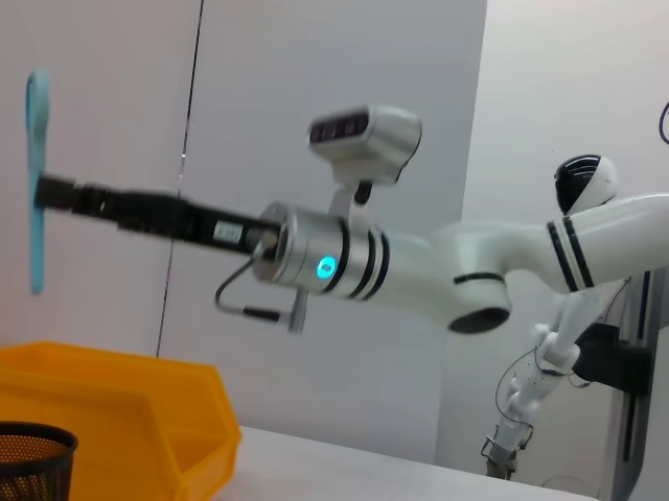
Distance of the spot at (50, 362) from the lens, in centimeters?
Approximately 62.4 cm
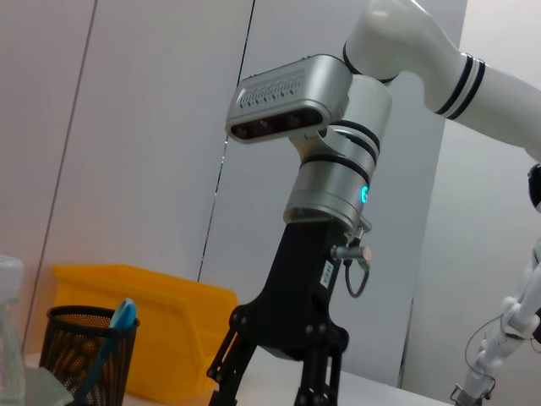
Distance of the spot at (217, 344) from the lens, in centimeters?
Approximately 67.4 cm
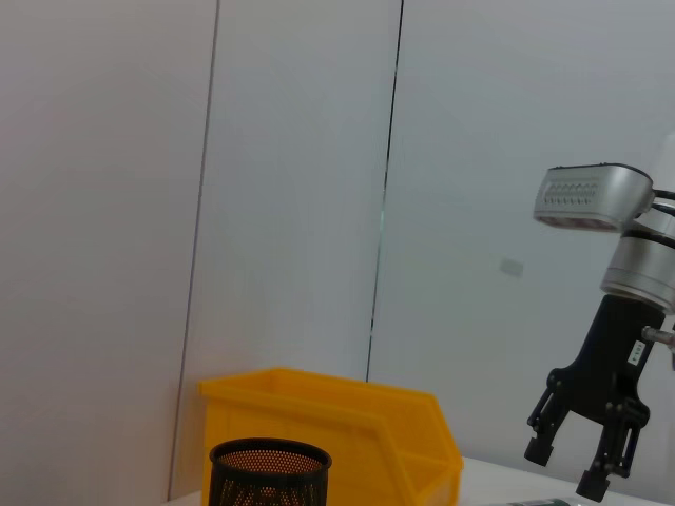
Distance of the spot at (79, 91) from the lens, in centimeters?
Approximately 50.5 cm
